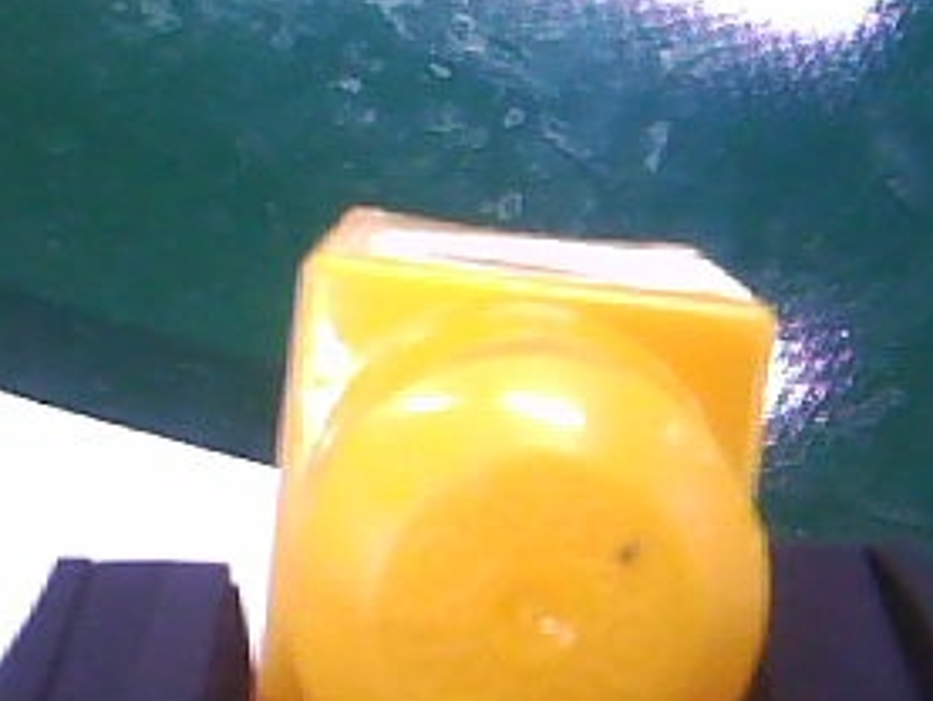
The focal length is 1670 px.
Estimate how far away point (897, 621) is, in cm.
10.7
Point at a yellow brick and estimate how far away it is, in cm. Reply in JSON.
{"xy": [520, 554], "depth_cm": 9.1}
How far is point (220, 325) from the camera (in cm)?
32.9
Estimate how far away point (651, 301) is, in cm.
10.8
